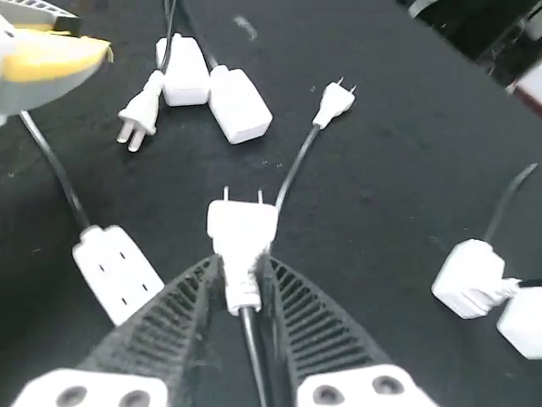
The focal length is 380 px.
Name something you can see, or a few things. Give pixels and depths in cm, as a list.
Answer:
- white outlet socket (118,273): 19.5 cm
- loose plug (135,115): 23.5 cm
- white two-prong plug (240,231): 12.5 cm

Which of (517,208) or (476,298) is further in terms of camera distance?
(517,208)

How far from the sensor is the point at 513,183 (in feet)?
1.033

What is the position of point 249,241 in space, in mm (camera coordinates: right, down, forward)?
(-5, 14, 124)

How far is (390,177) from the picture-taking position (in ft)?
0.936

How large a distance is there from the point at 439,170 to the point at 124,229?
23.3 cm

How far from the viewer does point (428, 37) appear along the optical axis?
35.6cm

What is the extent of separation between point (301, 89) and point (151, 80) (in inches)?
4.37

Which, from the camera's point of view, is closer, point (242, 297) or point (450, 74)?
point (242, 297)

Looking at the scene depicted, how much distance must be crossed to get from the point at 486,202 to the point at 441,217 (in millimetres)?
46

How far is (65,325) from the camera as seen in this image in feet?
0.650

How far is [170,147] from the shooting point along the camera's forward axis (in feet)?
0.815

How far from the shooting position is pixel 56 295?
202mm

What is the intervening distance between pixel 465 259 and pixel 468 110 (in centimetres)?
14.9

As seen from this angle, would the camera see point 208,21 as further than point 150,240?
Yes

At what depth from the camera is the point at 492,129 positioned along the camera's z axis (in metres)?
0.332

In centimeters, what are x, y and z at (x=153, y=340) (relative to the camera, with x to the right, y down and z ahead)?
(-2.5, 3.1, 8.5)

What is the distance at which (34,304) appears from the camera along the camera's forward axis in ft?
0.648
